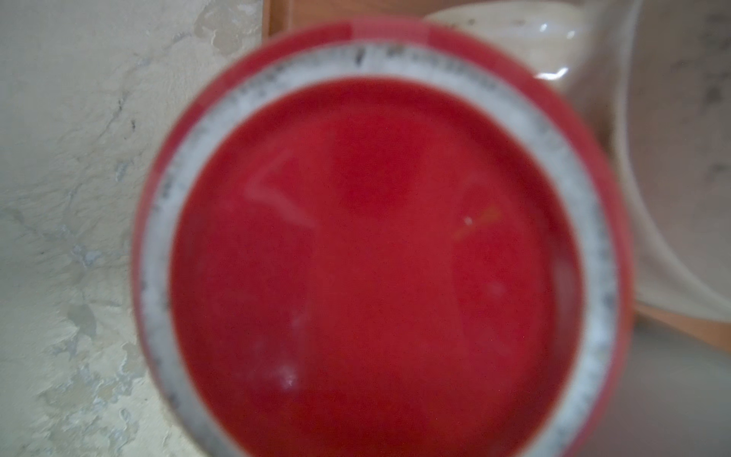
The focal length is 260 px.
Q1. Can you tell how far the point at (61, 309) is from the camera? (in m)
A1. 0.141 m.

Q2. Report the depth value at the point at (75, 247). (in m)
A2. That's 0.137 m.

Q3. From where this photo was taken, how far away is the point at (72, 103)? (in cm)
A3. Looks like 13.2 cm.

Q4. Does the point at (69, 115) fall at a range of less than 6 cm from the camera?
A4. nope

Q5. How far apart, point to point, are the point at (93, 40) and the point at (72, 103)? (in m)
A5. The distance is about 0.032 m.

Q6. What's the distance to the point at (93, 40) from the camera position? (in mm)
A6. Roughly 128 mm from the viewpoint.

